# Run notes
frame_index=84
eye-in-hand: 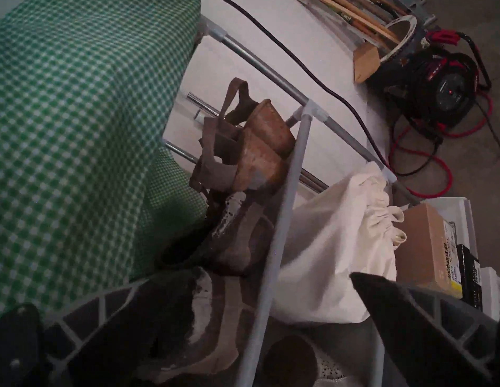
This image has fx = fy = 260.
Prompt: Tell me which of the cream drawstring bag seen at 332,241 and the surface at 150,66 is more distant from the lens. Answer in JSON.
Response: {"value": "cream drawstring bag seen at 332,241"}

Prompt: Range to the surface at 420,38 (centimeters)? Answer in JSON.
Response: {"value_cm": 97.4}

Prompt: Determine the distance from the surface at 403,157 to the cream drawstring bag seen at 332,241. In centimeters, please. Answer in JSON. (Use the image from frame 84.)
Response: {"value_cm": 99.4}

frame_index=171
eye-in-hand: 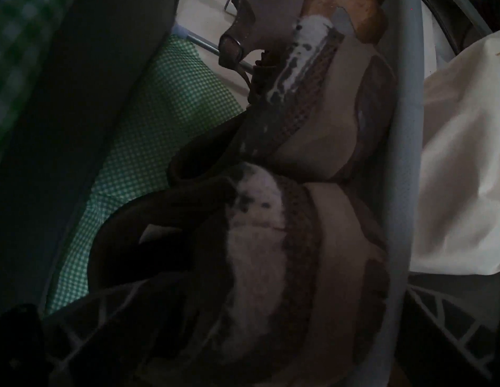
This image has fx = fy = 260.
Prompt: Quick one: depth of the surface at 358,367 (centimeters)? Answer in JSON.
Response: {"value_cm": 7.2}

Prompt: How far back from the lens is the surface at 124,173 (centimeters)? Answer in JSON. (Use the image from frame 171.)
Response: {"value_cm": 29.2}

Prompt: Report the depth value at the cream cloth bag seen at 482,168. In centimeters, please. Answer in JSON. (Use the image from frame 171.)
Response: {"value_cm": 14.3}

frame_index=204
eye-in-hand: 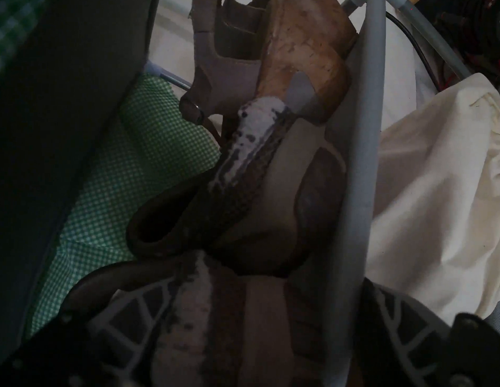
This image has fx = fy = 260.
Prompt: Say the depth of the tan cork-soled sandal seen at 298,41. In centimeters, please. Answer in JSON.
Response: {"value_cm": 14.9}

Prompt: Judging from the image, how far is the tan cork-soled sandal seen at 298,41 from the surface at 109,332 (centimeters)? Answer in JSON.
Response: {"value_cm": 16.9}

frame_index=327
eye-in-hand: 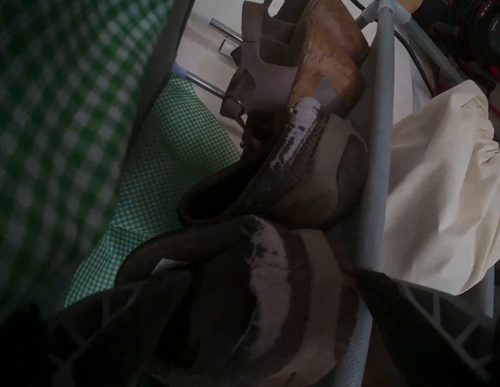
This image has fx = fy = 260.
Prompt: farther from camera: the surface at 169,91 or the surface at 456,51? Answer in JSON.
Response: {"value": "surface at 456,51"}

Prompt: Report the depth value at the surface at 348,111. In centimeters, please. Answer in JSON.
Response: {"value_cm": 21.8}

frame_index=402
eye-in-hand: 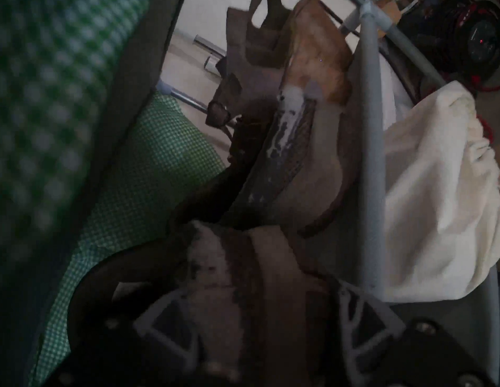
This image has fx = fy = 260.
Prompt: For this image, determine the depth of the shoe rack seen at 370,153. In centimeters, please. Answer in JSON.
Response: {"value_cm": 13.9}

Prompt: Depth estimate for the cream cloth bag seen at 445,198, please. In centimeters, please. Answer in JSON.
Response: {"value_cm": 18.0}

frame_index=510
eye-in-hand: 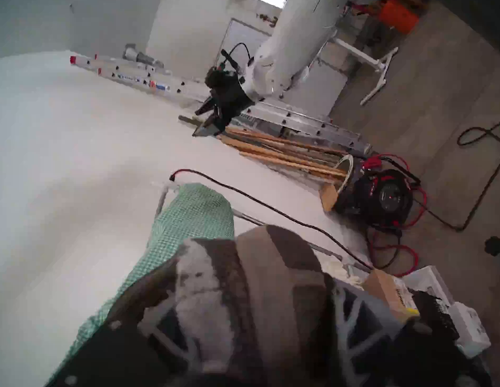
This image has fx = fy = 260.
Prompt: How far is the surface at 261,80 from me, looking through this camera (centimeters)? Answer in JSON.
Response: {"value_cm": 51.0}

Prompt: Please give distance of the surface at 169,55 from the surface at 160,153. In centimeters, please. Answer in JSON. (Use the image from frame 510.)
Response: {"value_cm": 316.4}

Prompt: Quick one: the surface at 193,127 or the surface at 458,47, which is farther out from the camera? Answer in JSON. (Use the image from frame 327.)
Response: {"value": "surface at 458,47"}

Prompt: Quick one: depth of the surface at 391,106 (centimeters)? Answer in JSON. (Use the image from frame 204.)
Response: {"value_cm": 71.5}

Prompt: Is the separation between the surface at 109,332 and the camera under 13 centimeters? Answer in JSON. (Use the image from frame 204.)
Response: {"value": true}

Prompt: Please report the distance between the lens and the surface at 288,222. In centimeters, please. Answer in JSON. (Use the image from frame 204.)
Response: {"value_cm": 10.0}

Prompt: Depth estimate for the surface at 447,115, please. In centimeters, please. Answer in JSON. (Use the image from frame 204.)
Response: {"value_cm": 16.9}

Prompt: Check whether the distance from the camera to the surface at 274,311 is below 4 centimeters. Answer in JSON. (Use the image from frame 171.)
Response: {"value": false}

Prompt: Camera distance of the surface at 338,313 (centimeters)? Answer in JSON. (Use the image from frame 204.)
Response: {"value_cm": 8.6}

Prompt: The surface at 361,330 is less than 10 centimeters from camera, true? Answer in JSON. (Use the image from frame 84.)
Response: {"value": false}

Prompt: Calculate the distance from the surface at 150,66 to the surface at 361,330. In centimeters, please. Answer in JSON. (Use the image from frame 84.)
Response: {"value_cm": 35.3}

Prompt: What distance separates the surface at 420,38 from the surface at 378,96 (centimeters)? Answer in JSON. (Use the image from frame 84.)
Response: {"value_cm": 36.1}

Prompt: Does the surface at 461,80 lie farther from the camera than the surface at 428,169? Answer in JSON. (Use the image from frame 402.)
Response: {"value": true}

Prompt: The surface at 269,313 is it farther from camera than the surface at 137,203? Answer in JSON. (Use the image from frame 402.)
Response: {"value": false}

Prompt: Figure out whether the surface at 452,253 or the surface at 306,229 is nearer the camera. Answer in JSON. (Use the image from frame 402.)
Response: {"value": "surface at 306,229"}

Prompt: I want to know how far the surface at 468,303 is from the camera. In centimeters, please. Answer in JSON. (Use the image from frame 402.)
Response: {"value_cm": 18.6}

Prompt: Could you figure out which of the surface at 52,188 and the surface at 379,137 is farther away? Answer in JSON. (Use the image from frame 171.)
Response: {"value": "surface at 52,188"}

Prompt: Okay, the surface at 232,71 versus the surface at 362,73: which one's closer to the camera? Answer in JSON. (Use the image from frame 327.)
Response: {"value": "surface at 362,73"}

